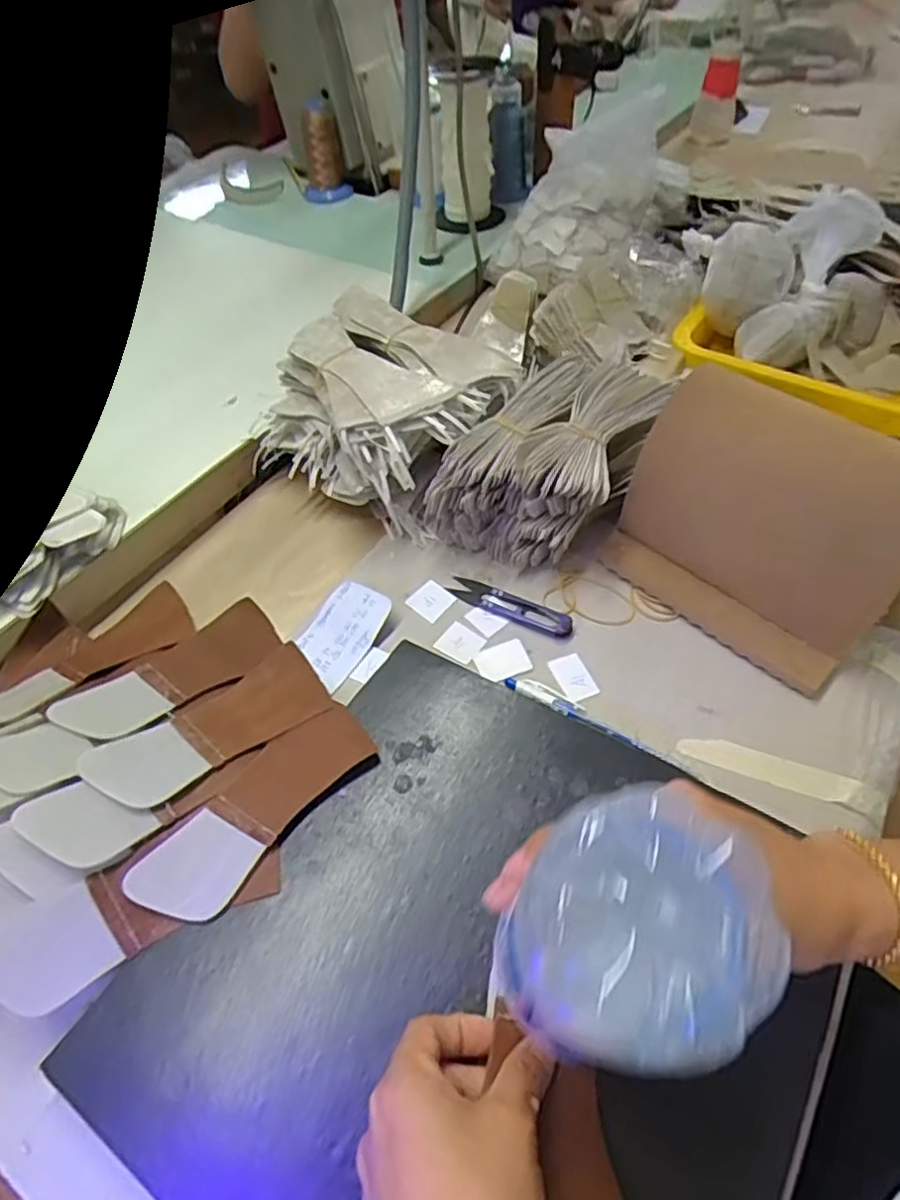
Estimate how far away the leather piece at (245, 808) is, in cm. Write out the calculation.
Endpoints: (150, 911), (360, 725)
True size ≈ 16.3 cm
Apparent size = √((360 − 150)² + (911 − 725)²) = 281 px
Focal length ≈ 690 px
Depth = focal length × true size / apparent size = 690 × 16.3 / 281 = 40.0 cm
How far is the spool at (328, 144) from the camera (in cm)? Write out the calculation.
Endpoints: (310, 100), (335, 202)
True size ≈ 14.2 cm
Apparent size = √((335 − 310)² + (202 − 100)²) = 105 px
Depth = focal length × true size / apparent size = 690 × 14.2 / 105 = 93.3 cm
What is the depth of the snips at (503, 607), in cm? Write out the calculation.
Endpoints: (450, 586), (573, 631)
True size ≈ 9.8 cm
Apparent size = √((573 − 450)² + (631 − 586)²) = 131 px
Depth = focal length × true size / apparent size = 690 × 9.8 / 131 = 51.6 cm
